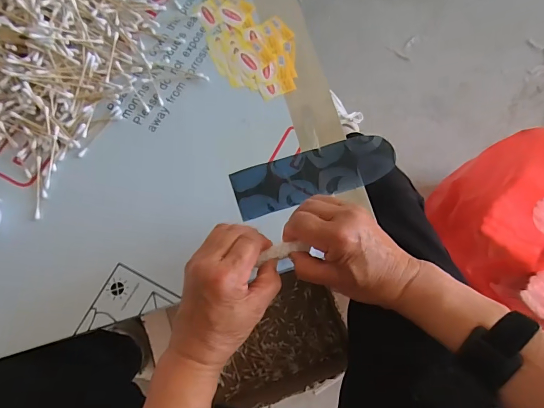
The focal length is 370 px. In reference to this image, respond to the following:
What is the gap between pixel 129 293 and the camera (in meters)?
0.42

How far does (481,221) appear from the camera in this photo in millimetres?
631

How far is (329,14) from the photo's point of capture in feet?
3.35

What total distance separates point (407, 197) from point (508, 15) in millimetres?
841

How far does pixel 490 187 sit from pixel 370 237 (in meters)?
0.46

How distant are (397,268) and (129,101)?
0.37 metres

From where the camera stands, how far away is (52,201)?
0.45 metres

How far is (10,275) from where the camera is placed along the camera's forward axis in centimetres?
43.8

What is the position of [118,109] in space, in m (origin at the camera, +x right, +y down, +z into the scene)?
(-0.182, -0.112, 0.463)

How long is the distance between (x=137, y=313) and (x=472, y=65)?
102.6 cm

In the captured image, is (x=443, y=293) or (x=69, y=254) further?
(x=69, y=254)

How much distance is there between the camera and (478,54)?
0.99 meters

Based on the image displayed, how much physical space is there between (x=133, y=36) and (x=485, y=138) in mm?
842

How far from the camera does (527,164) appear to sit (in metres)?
0.60

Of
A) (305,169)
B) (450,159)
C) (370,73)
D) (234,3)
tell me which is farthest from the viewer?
(370,73)

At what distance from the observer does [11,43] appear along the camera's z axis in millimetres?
441

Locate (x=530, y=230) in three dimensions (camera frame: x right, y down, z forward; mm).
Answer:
(441, 45, 599)

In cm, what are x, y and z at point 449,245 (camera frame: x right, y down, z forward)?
(34.6, 8.1, 69.6)

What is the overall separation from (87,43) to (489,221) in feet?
2.17

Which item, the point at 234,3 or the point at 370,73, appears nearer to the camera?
the point at 234,3

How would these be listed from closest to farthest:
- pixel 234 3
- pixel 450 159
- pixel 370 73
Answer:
1. pixel 234 3
2. pixel 450 159
3. pixel 370 73

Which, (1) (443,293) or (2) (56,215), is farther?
(2) (56,215)

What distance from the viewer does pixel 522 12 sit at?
95.8 cm
